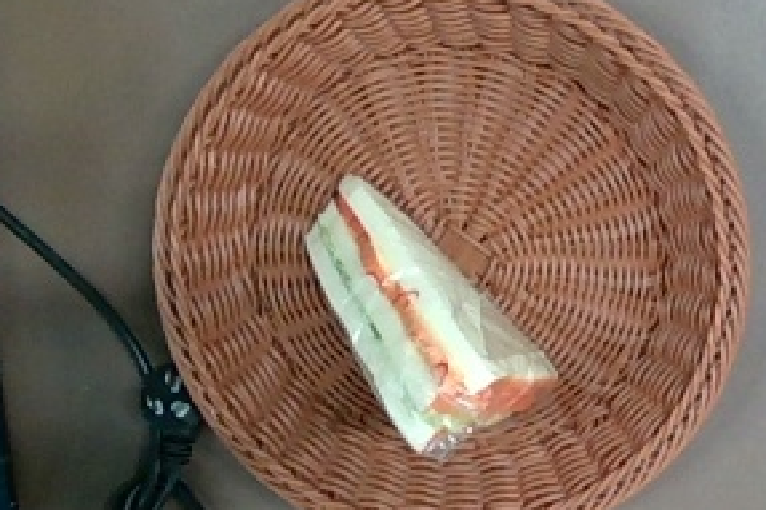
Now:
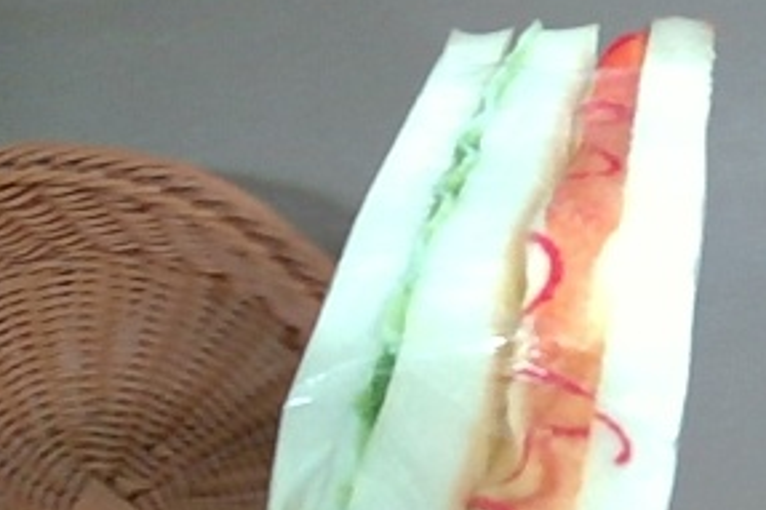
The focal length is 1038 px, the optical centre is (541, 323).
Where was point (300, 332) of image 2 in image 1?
[608, 108]
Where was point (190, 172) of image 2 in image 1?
out of view
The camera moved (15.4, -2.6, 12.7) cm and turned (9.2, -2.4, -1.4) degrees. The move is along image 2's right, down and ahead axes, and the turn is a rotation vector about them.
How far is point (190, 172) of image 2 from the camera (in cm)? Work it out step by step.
Match in image 1: out of view, so can't triangulate
Depth by eye ≈ 36.7 cm
